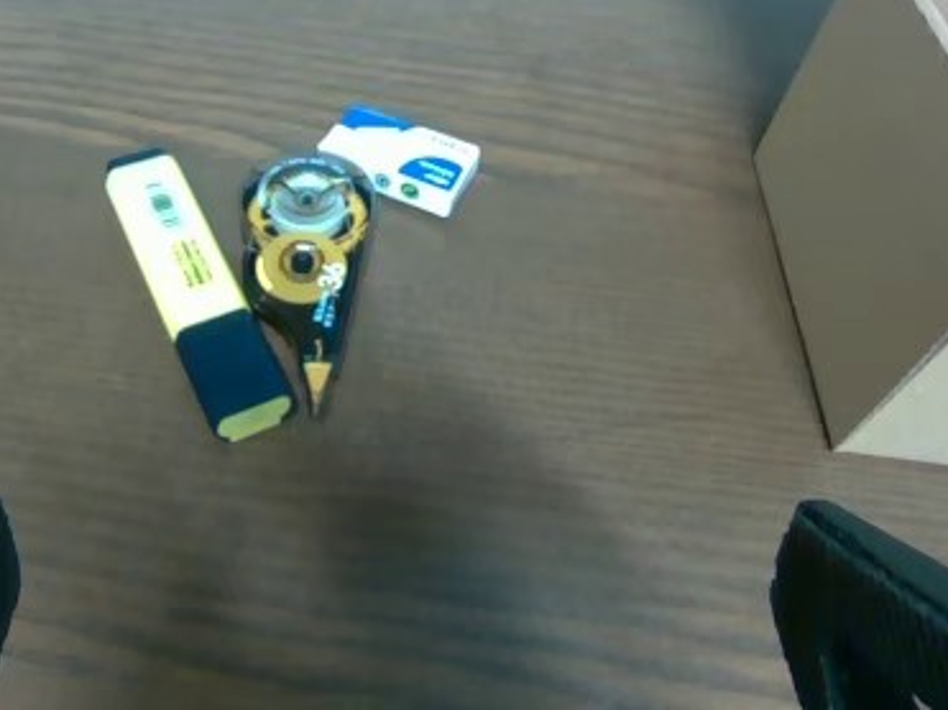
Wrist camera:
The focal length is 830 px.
The yellow highlighter — how wide is it in reality?
0.023 metres

